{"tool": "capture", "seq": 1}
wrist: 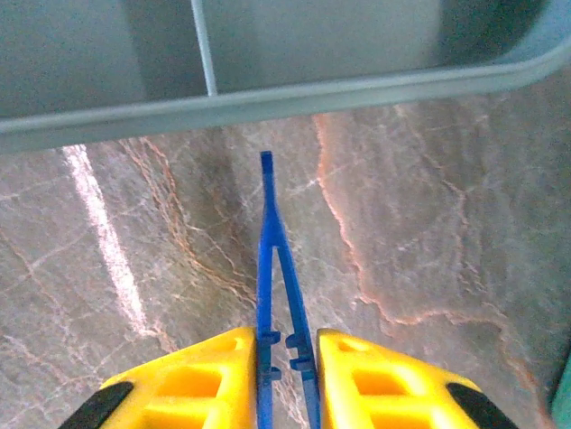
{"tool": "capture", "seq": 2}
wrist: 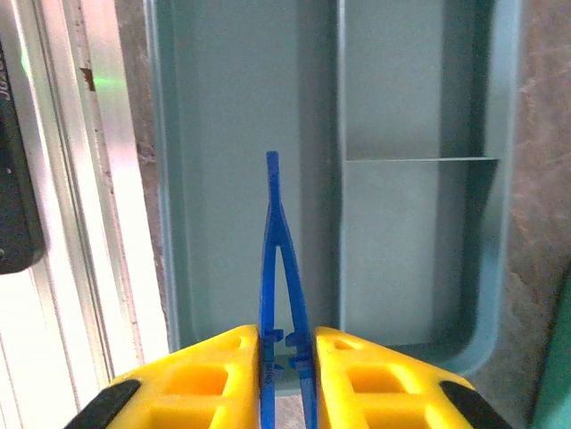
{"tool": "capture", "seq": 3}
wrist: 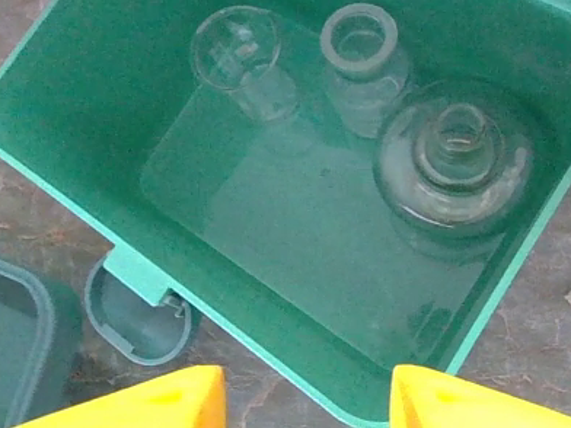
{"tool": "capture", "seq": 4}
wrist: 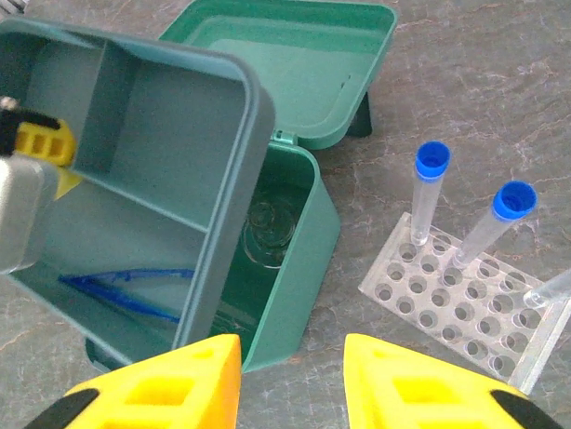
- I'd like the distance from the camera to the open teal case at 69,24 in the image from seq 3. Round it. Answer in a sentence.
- From the look of it, the open teal case at 69,24 in the image from seq 3 is 25 centimeters from the camera.
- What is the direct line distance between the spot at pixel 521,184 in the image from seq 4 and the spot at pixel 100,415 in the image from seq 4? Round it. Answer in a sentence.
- The segment joining the spot at pixel 521,184 in the image from seq 4 and the spot at pixel 100,415 in the image from seq 4 has a length of 17 centimeters.
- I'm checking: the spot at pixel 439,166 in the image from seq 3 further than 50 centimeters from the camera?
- no
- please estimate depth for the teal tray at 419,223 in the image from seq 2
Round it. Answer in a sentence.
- From where the picture was taken, the teal tray at 419,223 in the image from seq 2 is about 19 centimeters away.
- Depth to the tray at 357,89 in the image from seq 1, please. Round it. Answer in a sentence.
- In camera coordinates, the tray at 357,89 in the image from seq 1 has a depth of 6 centimeters.
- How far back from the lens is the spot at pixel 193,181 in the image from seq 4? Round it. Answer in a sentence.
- The camera sees the spot at pixel 193,181 in the image from seq 4 at a depth of 20 centimeters.
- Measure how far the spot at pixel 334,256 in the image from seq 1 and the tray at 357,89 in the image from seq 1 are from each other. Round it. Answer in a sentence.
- The spot at pixel 334,256 in the image from seq 1 and the tray at 357,89 in the image from seq 1 sit about 6 centimeters from each other.
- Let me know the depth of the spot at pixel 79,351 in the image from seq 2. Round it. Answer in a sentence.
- The spot at pixel 79,351 in the image from seq 2 lies at roughly 17 centimeters from the camera.
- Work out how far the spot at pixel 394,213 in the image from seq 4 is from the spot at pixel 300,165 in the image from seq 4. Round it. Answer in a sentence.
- Measured in 3D, the distance from the spot at pixel 394,213 in the image from seq 4 to the spot at pixel 300,165 in the image from seq 4 is 12 centimeters.
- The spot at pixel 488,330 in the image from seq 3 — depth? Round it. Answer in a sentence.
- The distance between the lens and the spot at pixel 488,330 in the image from seq 3 is 29 centimeters.
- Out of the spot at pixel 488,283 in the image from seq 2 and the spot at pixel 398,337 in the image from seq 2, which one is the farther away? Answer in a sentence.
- Looking at the spot at pixel 488,283 in the image from seq 2 and the spot at pixel 398,337 in the image from seq 2, the one further back is the spot at pixel 398,337 in the image from seq 2.
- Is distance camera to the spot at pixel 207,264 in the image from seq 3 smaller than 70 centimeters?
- yes
